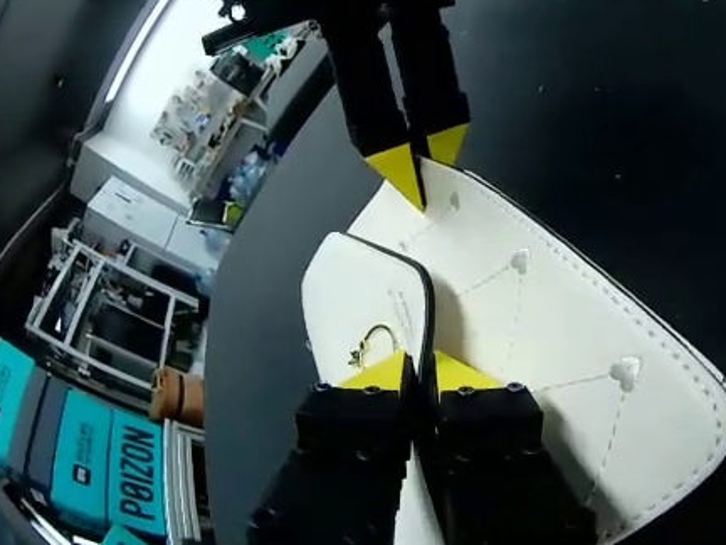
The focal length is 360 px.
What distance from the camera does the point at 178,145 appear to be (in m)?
4.580

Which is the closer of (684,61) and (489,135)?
(684,61)

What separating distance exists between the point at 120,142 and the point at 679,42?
596.4 cm

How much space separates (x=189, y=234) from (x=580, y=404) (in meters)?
4.726

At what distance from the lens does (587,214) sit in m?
0.132

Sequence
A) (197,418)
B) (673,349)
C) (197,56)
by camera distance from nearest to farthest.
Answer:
(673,349), (197,418), (197,56)

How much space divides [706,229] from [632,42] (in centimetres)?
12.8

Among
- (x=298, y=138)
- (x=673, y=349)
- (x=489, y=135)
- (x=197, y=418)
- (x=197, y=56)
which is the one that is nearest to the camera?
(x=673, y=349)

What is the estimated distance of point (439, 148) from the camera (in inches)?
5.85

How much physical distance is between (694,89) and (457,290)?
15.0cm

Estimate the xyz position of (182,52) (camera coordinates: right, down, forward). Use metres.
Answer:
(-2.655, -2.856, 3.771)

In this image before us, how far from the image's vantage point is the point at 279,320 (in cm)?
35.1

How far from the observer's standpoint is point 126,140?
13.972ft

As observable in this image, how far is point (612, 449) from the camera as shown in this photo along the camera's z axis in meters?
0.064

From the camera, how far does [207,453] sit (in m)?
0.416

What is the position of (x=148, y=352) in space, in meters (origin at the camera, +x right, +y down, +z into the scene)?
(-1.910, 0.748, 2.684)

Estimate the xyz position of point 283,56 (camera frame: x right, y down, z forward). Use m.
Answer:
(-0.489, -1.166, 1.679)

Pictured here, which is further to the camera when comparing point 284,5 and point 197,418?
point 197,418

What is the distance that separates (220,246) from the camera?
13.869 ft

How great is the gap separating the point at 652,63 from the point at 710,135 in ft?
0.200

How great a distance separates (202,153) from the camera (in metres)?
4.596

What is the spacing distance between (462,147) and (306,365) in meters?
0.202

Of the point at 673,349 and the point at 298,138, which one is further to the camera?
the point at 298,138
